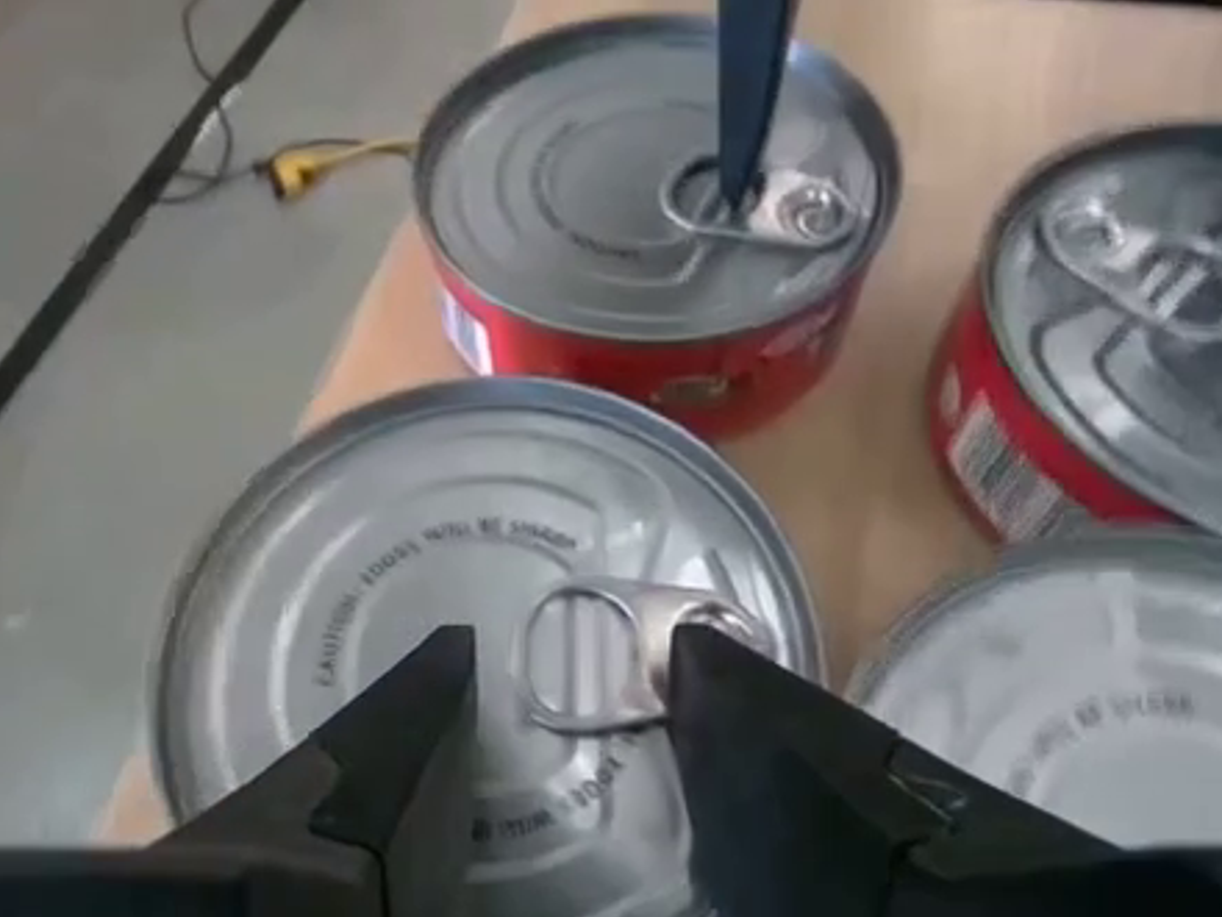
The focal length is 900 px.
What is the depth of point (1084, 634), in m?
0.112
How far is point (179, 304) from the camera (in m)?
1.618
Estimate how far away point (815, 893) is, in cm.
6.9
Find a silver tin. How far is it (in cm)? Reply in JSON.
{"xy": [481, 490], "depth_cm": 12.5}
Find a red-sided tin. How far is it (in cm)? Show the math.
Pixel: (626, 295)
Endpoints: (421, 148), (866, 269)
Apparent span = √((866 - 421)² + (269 - 148)²) = 461 px
Real span ≈ 8.3 cm
Depth = focal length × real span / apparent span = 900 × 8.3 / 461 = 16.2 cm
